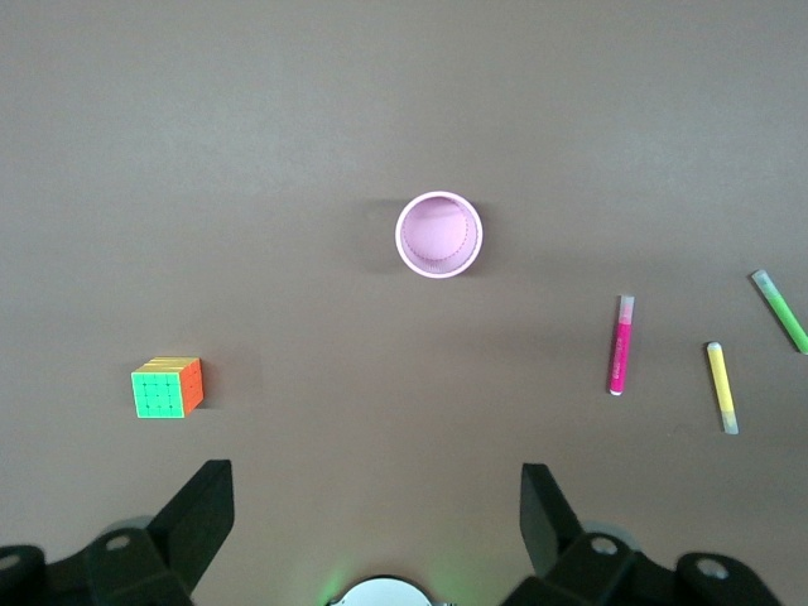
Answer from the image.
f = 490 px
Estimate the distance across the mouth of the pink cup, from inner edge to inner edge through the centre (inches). 3.2
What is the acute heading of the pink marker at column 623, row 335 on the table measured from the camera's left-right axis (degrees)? 88
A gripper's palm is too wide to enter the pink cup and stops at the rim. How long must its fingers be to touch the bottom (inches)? 3.4
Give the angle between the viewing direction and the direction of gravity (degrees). 12
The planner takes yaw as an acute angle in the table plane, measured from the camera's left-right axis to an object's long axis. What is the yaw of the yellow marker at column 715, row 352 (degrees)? 72
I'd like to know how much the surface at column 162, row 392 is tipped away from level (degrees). 0
